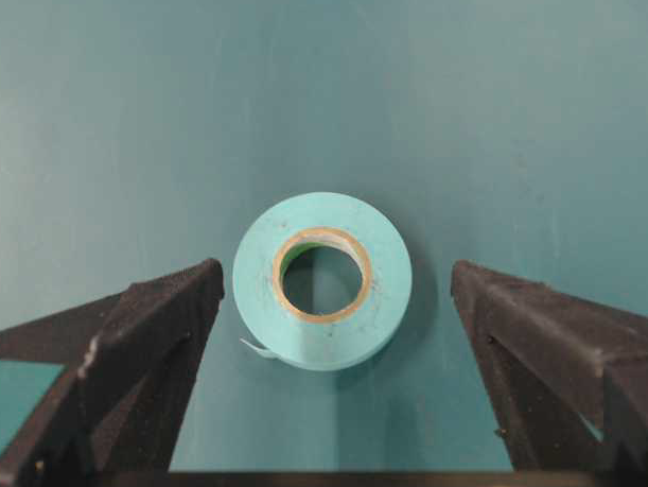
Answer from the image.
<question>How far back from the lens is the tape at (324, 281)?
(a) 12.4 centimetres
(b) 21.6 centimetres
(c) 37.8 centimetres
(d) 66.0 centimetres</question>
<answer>(b)</answer>
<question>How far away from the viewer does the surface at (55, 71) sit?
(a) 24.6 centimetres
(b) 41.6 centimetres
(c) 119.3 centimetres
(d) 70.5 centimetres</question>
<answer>(a)</answer>
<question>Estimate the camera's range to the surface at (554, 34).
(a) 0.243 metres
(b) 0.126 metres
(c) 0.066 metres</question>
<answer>(a)</answer>
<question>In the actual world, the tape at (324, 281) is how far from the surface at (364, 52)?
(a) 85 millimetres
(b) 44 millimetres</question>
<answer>(a)</answer>
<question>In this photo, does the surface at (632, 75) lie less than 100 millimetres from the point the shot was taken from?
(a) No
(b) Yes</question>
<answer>(a)</answer>
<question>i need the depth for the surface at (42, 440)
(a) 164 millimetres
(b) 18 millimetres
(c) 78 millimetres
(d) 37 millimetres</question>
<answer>(c)</answer>
